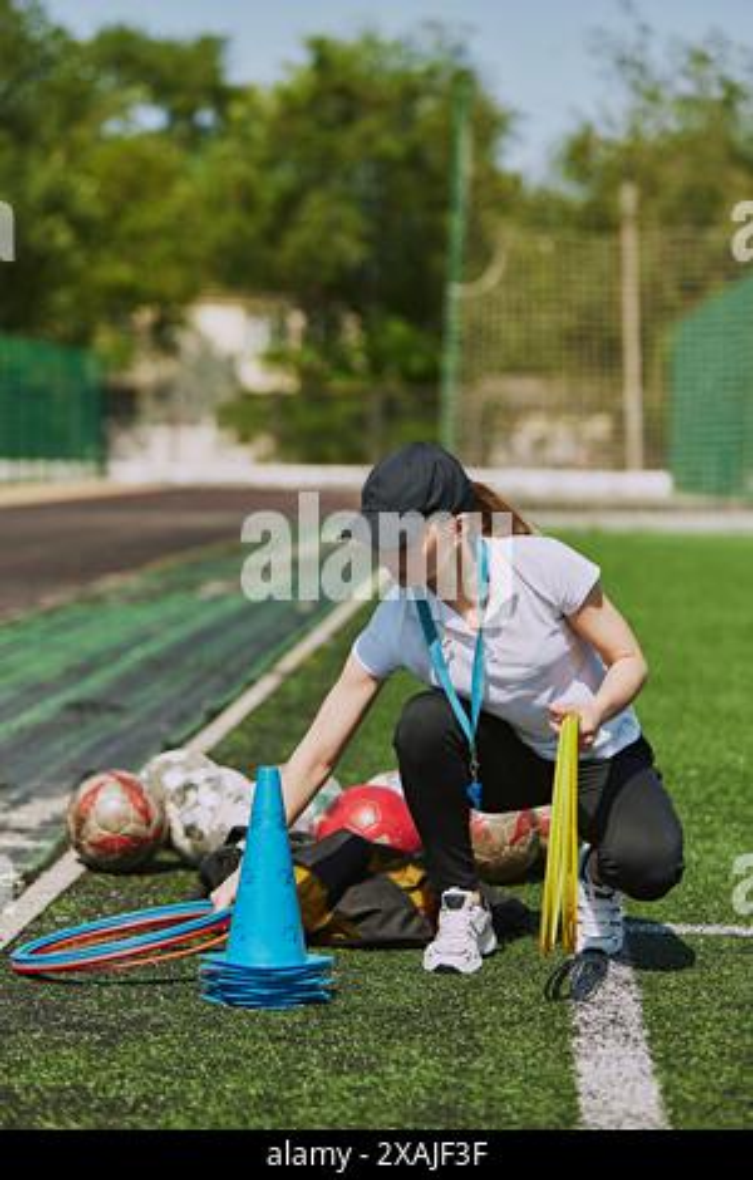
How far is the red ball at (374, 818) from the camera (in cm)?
1449.2
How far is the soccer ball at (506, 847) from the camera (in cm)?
1453.1
